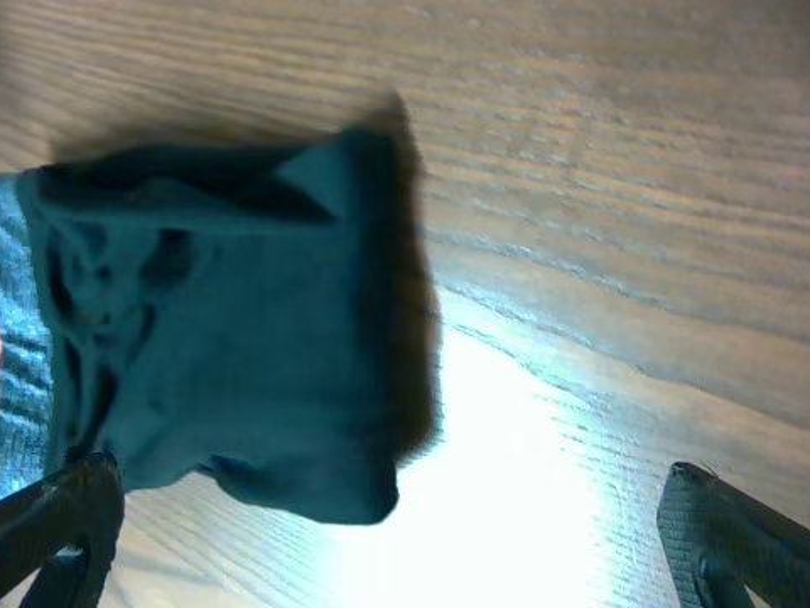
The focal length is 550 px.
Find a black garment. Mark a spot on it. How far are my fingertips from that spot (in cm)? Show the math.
Where the fingertips would meet: at (390, 502), depth ≈ 9.5 cm
Black garment: at (215, 250), depth ≈ 24.7 cm
Forward = object depth - fingertip depth = 24.7 - 9.5 = 15.2 cm
Right of the fingertips ≈ -7.9 cm
Down from the fingertips ≈ -5.8 cm
Distance = √(forward² + right² + down²) = √(15.2² + (-7.9)² + (-5.8)²) = 18.1 cm
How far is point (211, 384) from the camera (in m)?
0.236
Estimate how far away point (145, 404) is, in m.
0.252
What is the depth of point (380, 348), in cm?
21.8
